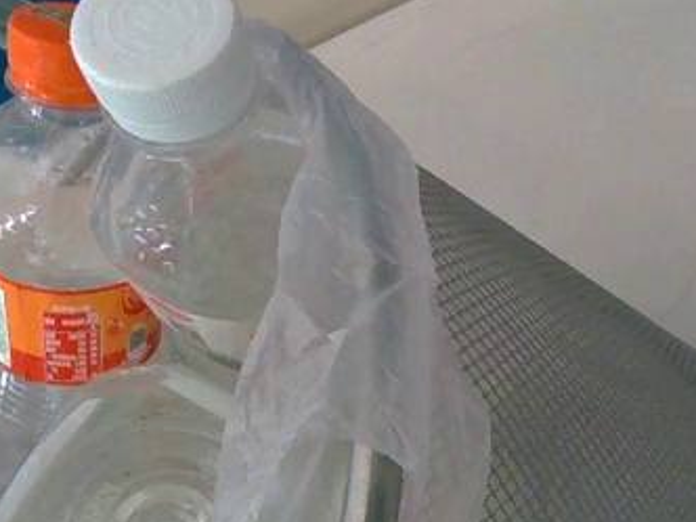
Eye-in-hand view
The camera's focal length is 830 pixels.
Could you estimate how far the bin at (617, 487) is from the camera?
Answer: Around 19.4 cm
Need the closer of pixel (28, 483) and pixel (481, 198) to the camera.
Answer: Pixel (28, 483)
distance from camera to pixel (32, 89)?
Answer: Around 23.5 cm
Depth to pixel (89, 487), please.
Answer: Around 16.7 cm
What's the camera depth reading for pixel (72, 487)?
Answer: Around 16.5 cm
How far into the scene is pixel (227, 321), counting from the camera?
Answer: Around 21.3 cm
